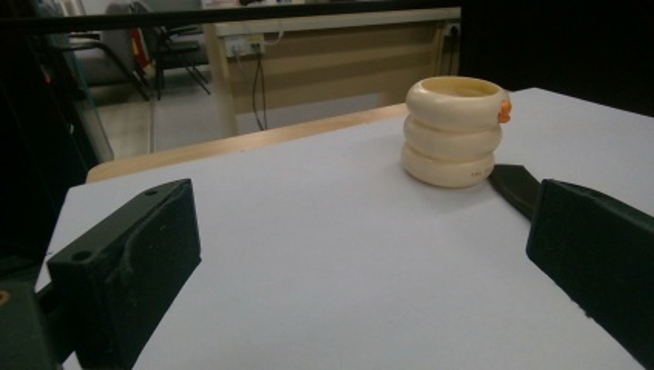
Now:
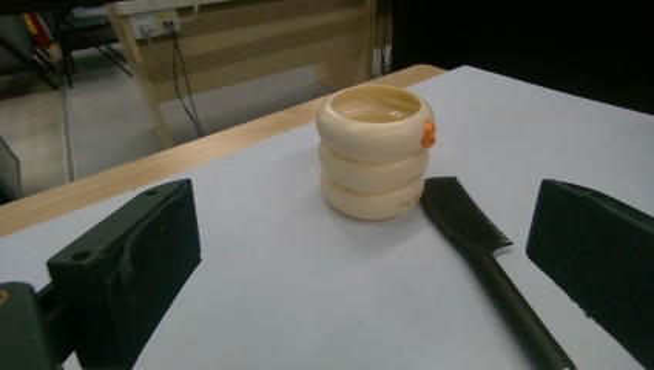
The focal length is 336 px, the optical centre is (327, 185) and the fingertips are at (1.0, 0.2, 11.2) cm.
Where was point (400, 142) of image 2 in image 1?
[480, 114]
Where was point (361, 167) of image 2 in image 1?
[443, 136]
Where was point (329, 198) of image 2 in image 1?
[408, 167]
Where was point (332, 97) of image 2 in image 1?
[421, 81]
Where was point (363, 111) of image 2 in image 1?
[448, 91]
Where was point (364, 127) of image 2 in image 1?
[450, 100]
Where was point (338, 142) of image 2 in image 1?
[426, 113]
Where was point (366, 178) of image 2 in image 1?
[446, 145]
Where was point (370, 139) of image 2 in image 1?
[455, 110]
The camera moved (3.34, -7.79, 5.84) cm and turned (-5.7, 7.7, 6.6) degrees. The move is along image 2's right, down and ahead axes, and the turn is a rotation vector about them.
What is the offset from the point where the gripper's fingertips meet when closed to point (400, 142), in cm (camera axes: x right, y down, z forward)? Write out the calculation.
In image 1: (480, 114)
Lens distortion: small
With the camera's turn undone = (480, 114) rotated by (5.7, -7.7, -6.6) degrees = (421, 68)
Shift in y = 68 − 142 = -74 px
Pixels from centre = 68 − 185 = -117 px
Depth = (focal length × move down − pixels from centre × move ahead) / shift = (336 × (-7.79) − (-117) × 5.84) / (-74) = (-2617.44 − (-683.28)) / (-74) = -1934.16 / (-74) = 26.1 cm
Right of the camera = (x − centre x) × depth / focal length = (400 − 327) × 26.1 / 336 = 5.7 cm
Down from the camera = (y − centre y) × depth / focal length = (142 − 185) × 26.1 / 336 = -3.3 cm
From the fingertips = (right, down, depth) − fingertips = (5.7, -3.3, 26.1) − (1.0, 0.2, 11.2) = (4.7, -3.5, 14.9) cm
Between the fingers? no
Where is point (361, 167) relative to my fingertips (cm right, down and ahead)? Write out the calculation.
In image 1: (443, 136)
Lens distortion: small
With the camera's turn undone = (443, 136) rotated by (5.7, -7.7, -6.6) degrees = (388, 93)
Shift in y = 93 − 167 = -74 px
Pixels from centre = 93 − 185 = -92 px
Depth = (focal length × move down − pixels from centre × move ahead) / shift = (336 × (-7.79) − (-92) × 5.84) / (-74) = (-2617.44 − (-537.28)) / (-74) = -2080.16 / (-74) = 28.1 cm
Right of the camera = (x − centre x) × depth / focal length = (361 − 327) × 28.1 / 336 = 2.8 cm
Down from the camera = (y − centre y) × depth / focal length = (167 − 185) × 28.1 / 336 = -1.5 cm
From the fingertips = (right, down, depth) − fingertips = (2.8, -1.5, 28.1) − (1.0, 0.2, 11.2) = (1.8, -1.7, 16.9) cm
Between the fingers? no
